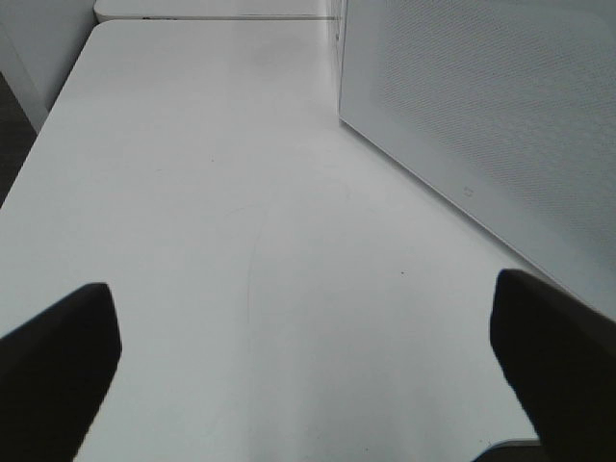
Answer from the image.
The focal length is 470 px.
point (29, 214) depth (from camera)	469 mm
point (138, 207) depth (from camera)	473 mm
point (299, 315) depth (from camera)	398 mm
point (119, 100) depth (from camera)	582 mm
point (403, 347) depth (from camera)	380 mm
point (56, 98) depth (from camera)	601 mm
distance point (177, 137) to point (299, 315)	263 mm
